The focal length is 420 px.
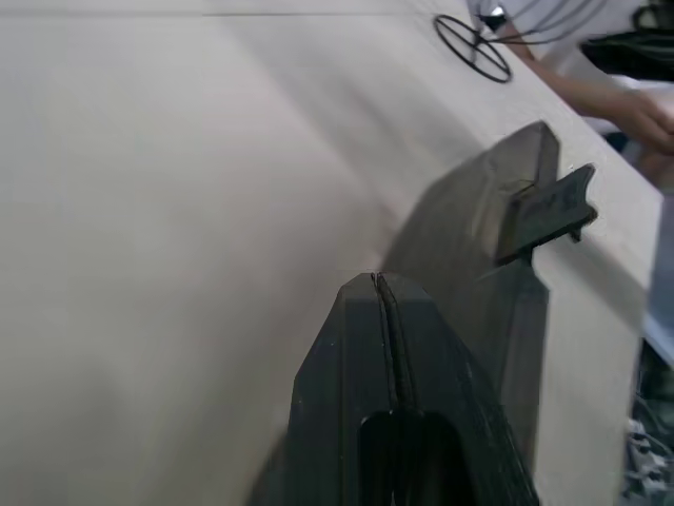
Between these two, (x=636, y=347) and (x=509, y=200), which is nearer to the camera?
(x=509, y=200)

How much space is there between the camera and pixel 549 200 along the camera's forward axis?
0.172 meters

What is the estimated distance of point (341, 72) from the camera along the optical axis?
32.2 cm

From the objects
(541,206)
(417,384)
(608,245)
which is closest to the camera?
(417,384)

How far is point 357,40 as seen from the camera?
1.216ft

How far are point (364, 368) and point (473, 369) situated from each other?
0.058 ft

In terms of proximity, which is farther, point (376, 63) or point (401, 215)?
point (376, 63)

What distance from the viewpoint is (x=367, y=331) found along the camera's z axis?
69 mm

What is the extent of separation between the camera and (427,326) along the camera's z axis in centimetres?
7.0

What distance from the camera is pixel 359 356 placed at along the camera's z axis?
0.211 feet

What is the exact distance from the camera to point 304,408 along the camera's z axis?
2.40 inches

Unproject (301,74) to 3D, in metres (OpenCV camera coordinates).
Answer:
(-0.024, -0.128, 0.293)

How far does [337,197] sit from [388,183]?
47mm

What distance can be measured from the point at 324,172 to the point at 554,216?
0.127m

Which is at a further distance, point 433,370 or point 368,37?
point 368,37

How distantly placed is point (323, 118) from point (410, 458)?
24.8cm

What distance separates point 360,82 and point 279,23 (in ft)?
0.250

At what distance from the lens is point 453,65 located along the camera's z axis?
18.30 inches

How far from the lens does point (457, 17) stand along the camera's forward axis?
57.5 cm

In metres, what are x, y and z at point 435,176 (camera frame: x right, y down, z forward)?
(0.072, -0.058, 0.304)

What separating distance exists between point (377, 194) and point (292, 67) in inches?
4.53

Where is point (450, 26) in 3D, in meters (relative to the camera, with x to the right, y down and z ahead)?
(0.149, -0.298, 0.537)

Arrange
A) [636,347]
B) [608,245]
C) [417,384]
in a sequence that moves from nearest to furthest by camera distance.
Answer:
[417,384]
[636,347]
[608,245]
